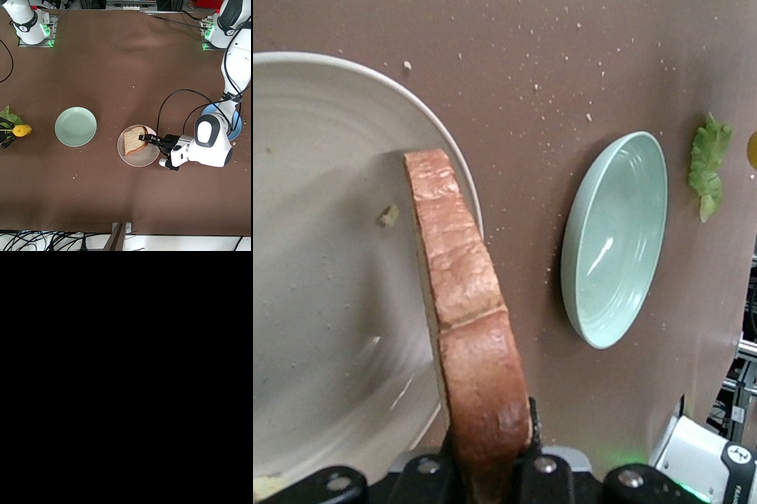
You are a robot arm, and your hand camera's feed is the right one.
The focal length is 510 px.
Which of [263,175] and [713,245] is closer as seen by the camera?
[263,175]

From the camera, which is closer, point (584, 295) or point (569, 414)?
point (584, 295)

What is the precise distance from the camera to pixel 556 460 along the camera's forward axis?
122mm

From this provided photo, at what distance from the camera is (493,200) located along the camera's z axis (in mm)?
327

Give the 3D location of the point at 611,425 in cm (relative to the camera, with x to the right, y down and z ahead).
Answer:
(13.4, 21.6, 63.1)

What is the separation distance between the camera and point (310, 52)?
0.661 ft

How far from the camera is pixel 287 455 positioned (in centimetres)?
22.1

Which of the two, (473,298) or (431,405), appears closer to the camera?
(473,298)

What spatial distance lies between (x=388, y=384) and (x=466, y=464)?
0.153m

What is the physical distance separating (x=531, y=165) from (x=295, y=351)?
0.205 meters

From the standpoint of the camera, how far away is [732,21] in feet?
2.393

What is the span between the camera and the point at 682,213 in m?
0.696

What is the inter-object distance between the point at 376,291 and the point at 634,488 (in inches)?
6.55

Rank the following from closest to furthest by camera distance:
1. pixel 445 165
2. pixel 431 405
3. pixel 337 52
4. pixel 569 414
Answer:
pixel 445 165 < pixel 337 52 < pixel 431 405 < pixel 569 414

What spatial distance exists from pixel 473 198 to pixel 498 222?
0.073 meters

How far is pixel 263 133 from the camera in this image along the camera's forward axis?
18.7 centimetres

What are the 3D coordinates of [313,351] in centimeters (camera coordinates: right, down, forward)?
(-8.1, 4.3, 22.0)

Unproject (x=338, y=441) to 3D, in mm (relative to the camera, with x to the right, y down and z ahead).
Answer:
(-78, 89, 243)

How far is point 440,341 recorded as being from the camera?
0.123m

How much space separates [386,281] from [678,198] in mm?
521

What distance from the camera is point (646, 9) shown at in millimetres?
465

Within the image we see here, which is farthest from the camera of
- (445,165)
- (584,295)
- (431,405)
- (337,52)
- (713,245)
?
(713,245)

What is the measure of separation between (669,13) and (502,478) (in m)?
0.527
